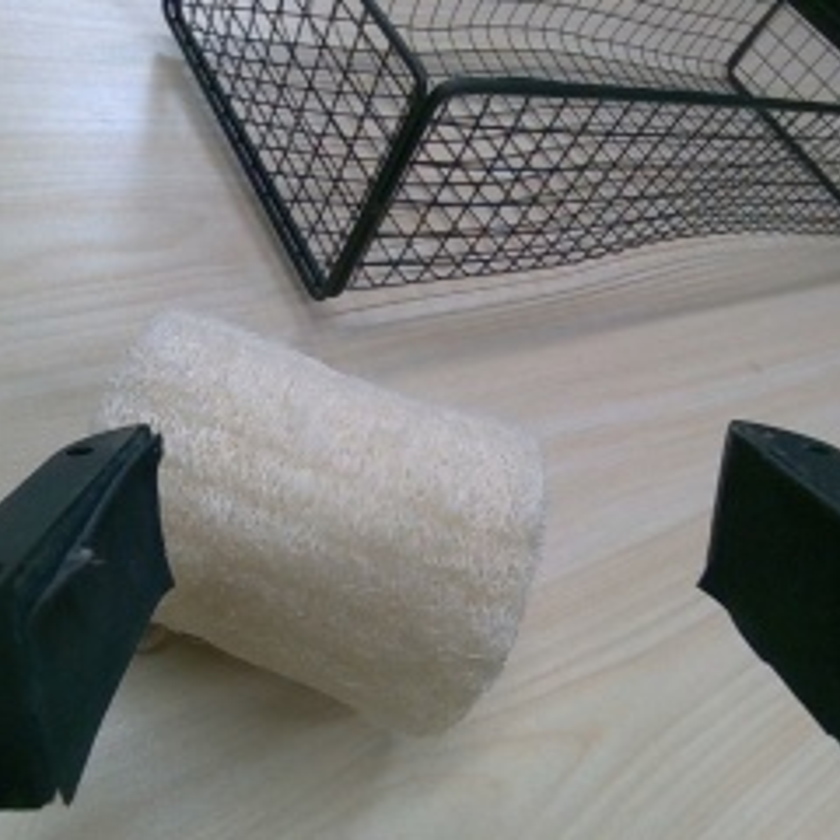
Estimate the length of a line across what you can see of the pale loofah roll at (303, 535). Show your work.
Real size ≈ 5.4 cm
Edges: (257, 664), (360, 381)
Size in pixels = sqrt((360 - 257)^2 + (664 - 381)^2) = 301 px
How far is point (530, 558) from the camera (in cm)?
12.4
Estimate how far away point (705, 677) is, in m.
0.212
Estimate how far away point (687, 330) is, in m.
0.302
